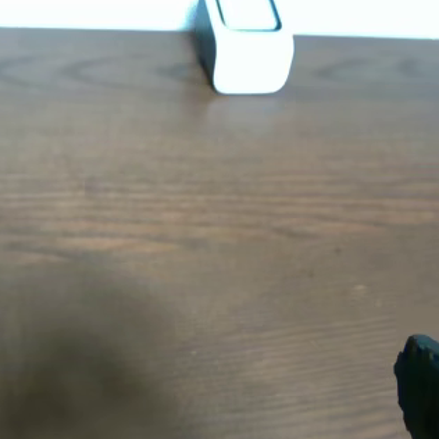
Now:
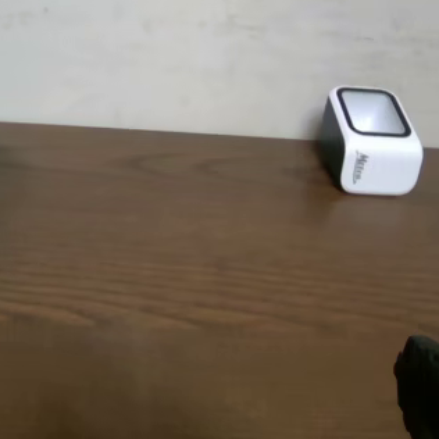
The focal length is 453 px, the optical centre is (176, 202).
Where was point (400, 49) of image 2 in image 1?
out of view
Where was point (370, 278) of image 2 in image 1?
[236, 186]
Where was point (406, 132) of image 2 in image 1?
[277, 26]
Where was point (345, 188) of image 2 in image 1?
[218, 90]
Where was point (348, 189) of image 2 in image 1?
[221, 91]
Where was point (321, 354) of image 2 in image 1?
[186, 270]
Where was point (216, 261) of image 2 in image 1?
[85, 184]
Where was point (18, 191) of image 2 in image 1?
out of view
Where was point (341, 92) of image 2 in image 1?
out of view
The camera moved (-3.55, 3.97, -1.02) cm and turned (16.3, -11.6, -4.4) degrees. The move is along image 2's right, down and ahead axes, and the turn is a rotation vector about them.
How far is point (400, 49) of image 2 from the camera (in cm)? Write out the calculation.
Match in image 1: out of view, so can't triangulate
Depth by eye: about 56.2 cm
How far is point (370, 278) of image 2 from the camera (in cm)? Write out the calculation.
Match in image 1: (236, 186)
Lens distortion: small
Corrected for the turn = (236, 186) rotated by (-16.3, 11.6, 4.4) degrees = (333, 329)
Parallax in y = 329 - 278 = 51 px
Pixels from centre = 329 - 202 = 127 px
Depth = (focal length * move down - pixels from centre * move ahead) / parallax = (453 * 3.97 - 127 * (-1.02)) / 51 = (1798.41 - (-129.54)) / 51 = 1927.95 / 51 = 37.8 cm
